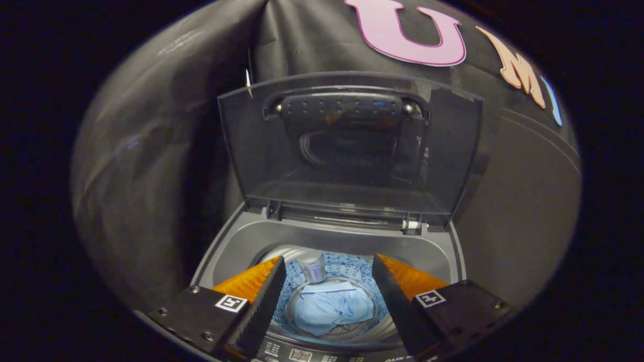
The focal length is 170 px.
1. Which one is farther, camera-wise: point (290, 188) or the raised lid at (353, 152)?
point (290, 188)
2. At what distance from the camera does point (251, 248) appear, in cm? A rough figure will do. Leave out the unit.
23
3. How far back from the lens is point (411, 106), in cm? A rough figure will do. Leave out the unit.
15
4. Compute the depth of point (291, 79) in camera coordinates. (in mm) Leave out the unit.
159
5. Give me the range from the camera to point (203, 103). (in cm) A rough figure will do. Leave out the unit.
24
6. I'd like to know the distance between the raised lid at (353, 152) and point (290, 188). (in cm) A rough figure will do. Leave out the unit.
11
